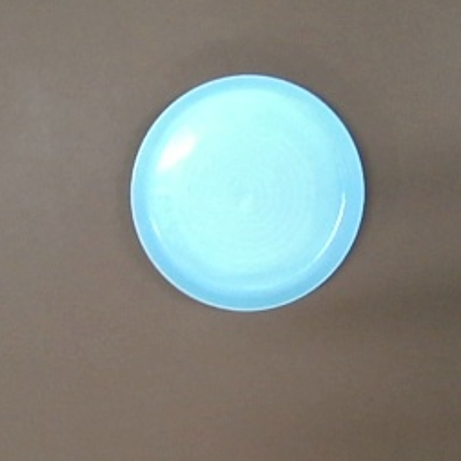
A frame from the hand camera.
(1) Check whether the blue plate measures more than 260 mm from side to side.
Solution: No
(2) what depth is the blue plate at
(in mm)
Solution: 564
